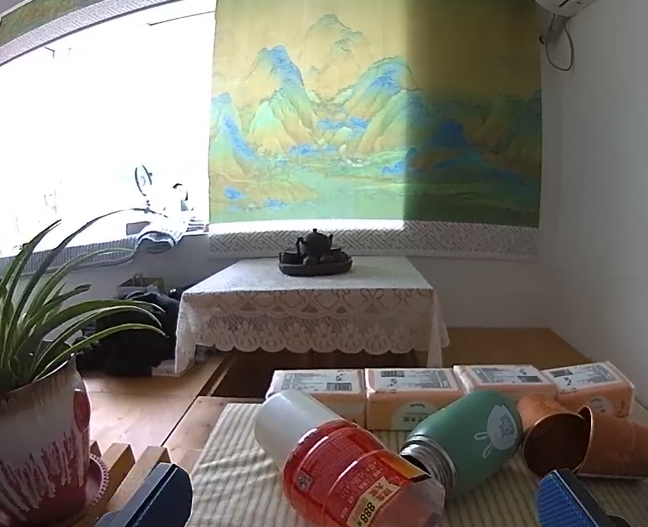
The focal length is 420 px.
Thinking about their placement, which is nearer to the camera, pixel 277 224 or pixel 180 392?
pixel 180 392

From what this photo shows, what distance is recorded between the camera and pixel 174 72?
94.14 inches

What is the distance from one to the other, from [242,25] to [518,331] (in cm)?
185.4

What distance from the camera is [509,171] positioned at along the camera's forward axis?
1687 mm

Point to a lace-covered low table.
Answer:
(309, 301)

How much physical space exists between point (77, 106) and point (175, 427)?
251.2 cm

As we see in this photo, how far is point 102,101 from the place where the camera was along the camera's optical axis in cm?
243.2

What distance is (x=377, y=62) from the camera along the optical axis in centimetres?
165.3

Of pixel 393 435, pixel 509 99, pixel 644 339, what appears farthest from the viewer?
pixel 509 99

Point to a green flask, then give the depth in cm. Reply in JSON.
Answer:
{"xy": [466, 440], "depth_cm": 29.5}

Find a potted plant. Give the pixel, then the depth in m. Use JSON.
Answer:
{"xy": [14, 425], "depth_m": 0.244}

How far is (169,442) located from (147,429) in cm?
10.5

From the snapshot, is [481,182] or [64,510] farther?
[481,182]

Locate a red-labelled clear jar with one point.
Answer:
(357, 493)

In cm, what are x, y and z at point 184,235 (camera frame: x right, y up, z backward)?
(-62.0, 14.2, -181.1)

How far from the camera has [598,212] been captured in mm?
1349

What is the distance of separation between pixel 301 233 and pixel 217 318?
2.267 ft

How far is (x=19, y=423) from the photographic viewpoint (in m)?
0.25

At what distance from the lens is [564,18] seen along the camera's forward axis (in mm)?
1442

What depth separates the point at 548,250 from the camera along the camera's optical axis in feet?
5.67

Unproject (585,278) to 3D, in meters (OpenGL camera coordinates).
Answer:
(1.026, -0.023, -1.446)
